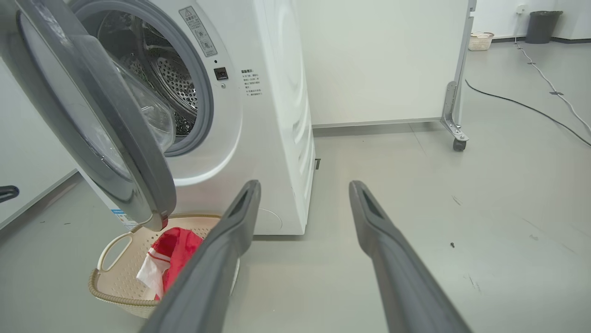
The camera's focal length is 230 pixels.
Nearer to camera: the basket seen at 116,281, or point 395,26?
the basket seen at 116,281

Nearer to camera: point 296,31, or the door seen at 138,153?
the door seen at 138,153

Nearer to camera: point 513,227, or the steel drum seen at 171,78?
point 513,227

